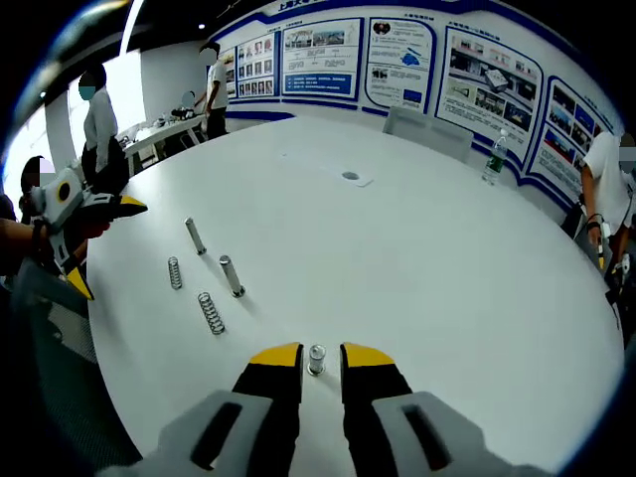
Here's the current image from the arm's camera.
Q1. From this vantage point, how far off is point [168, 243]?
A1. ~28.1 cm

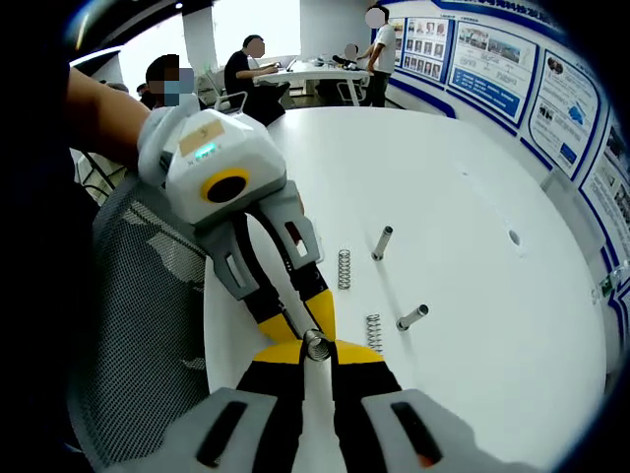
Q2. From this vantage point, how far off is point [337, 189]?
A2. ~36.2 cm

